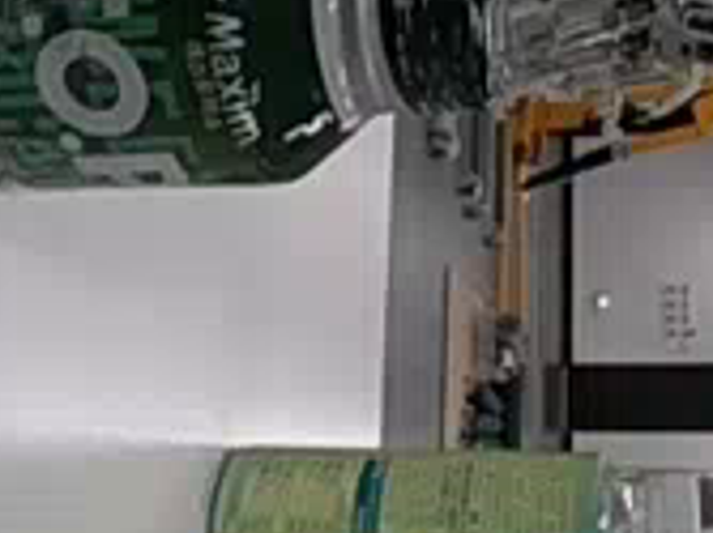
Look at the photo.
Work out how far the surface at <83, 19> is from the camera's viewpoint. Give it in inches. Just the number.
7.0
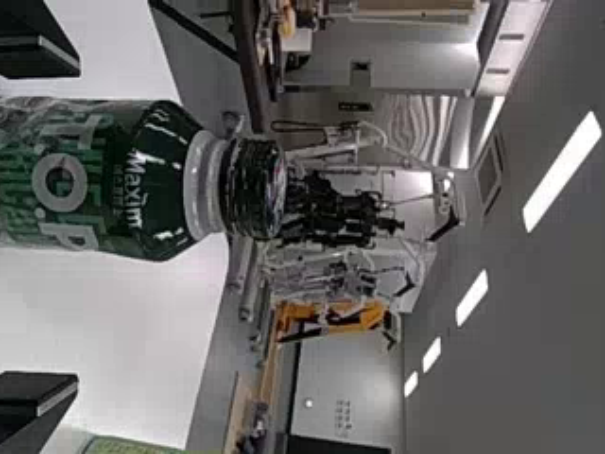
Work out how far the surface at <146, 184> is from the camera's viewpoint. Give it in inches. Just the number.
5.4
